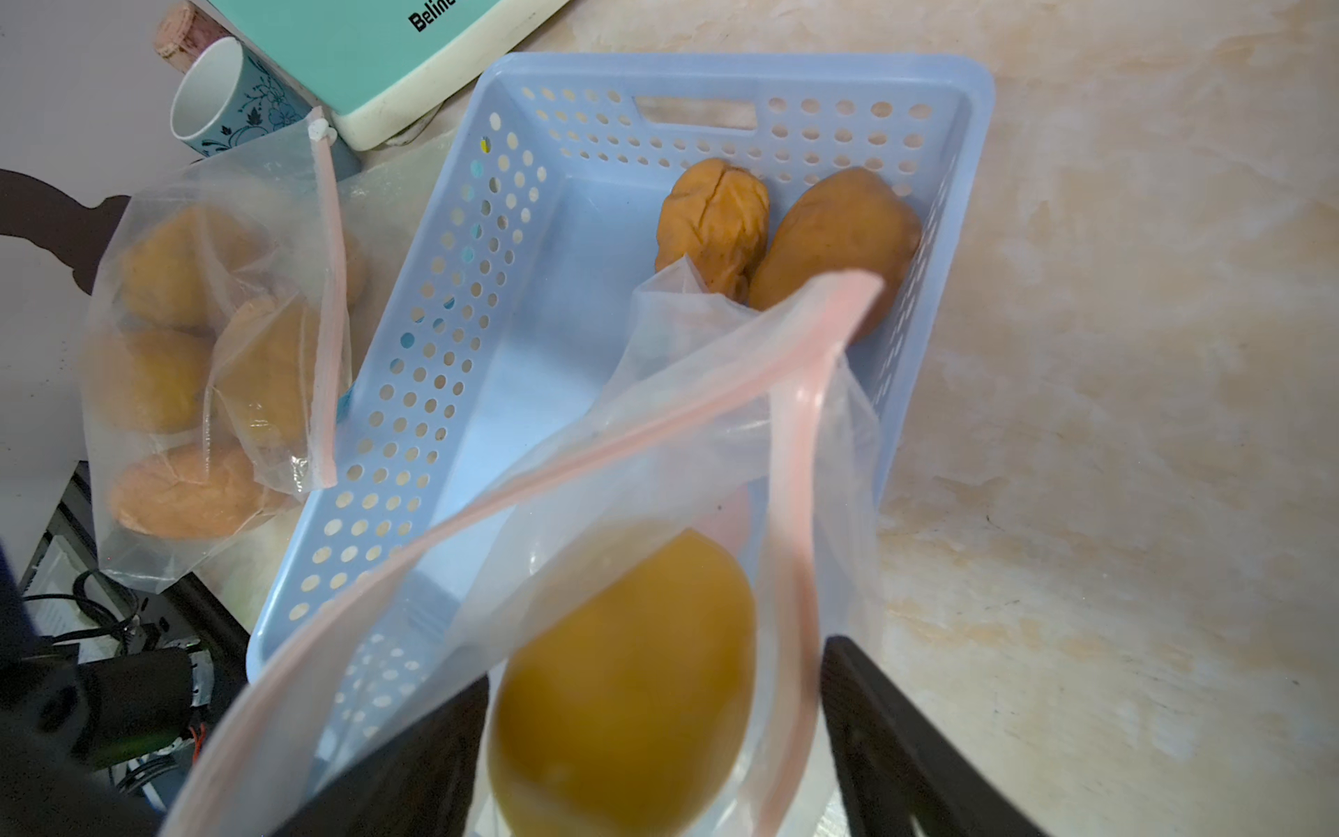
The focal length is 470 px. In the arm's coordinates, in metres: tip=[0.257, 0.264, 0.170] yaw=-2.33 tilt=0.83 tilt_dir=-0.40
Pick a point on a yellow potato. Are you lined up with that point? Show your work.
Yellow potato: at (622, 688)
Spot straight below the gripper: (656, 670)
Gap right in the picture ~ -0.005 m
Gap up in the picture ~ -0.003 m
Picture right, in the arm's axes = (cos(yaw), sin(yaw)) = (cos(-2.33), sin(-2.33)) = (-0.688, -0.725)
Picture up, in the arm's axes = (-sin(yaw), cos(yaw)) = (0.725, -0.688)
Move = gap right * picture right + gap up * picture up = -0.005 * (-0.688, -0.725) + (-0.003) * (0.725, -0.688) = (0.001, 0.006) m
Goal = tip + move = (0.257, 0.264) + (0.001, 0.006) = (0.258, 0.270) m
Length of the move = sqrt(0.001**2 + 0.006**2) = 0.006 m
Lined up (within 0.02 m)? 0.006 < 0.02, so yes
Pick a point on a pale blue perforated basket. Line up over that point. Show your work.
Pale blue perforated basket: at (723, 71)
Spot straight below the gripper: (656, 670)
Gap right in the picture ~ 0.008 m
Gap up in the picture ~ 0.217 m
Picture right, in the arm's axes = (cos(yaw), sin(yaw)) = (cos(-2.33), sin(-2.33)) = (-0.688, -0.725)
Picture up, in the arm's axes = (-sin(yaw), cos(yaw)) = (0.725, -0.688)
Move = gap right * picture right + gap up * picture up = 0.008 * (-0.688, -0.725) + 0.217 * (0.725, -0.688) = (0.152, -0.155) m
Goal = tip + move = (0.257, 0.264) + (0.152, -0.155) = (0.409, 0.109) m
Length of the move = sqrt(0.152**2 + (-0.155)**2) = 0.217 m
Lined up to begin with (within 0.02 m)? 0.217 >= 0.02, so no
